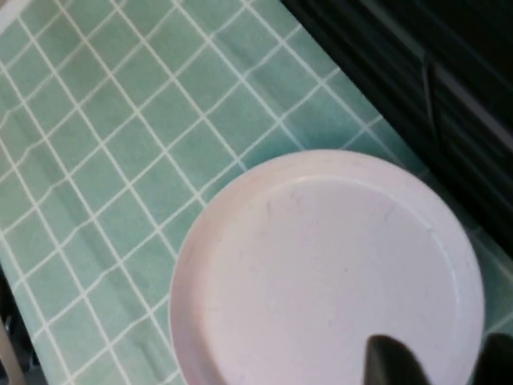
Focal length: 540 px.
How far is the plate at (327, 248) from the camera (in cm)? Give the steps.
True size ≈ 19.2 cm
Opposite edges: (171, 291), (481, 291)
Apparent size = 481 - 171 = 310 px
Distance = focal length × true size / apparent size = 540 × 19.2 / 310 = 33.4 cm
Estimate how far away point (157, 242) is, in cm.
41.1
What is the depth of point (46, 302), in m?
0.439
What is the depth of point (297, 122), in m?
0.388
